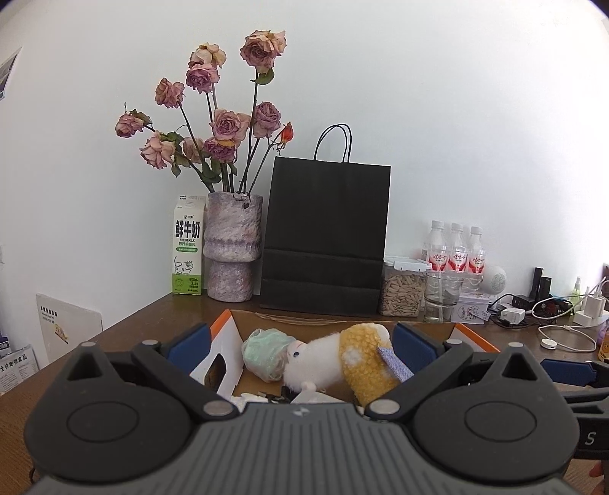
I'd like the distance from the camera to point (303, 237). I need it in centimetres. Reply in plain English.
The depth of point (303, 237) is 58.9 centimetres.

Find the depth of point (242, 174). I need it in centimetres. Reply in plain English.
The z-distance from the camera to point (242, 174) is 60.9 centimetres.

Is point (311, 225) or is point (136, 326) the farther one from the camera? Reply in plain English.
Seen from the camera, of point (311, 225) and point (136, 326) the further one is point (311, 225).

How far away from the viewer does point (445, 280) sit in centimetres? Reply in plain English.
The depth at point (445, 280) is 57.1 centimetres.

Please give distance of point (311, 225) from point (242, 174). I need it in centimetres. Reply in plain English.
The direct distance between point (311, 225) and point (242, 174) works out to 19.5 centimetres.

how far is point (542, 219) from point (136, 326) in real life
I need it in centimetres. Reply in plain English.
Taking depth into account, point (136, 326) and point (542, 219) are 109.2 centimetres apart.

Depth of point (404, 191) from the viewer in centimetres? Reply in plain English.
The depth at point (404, 191) is 67.1 centimetres.

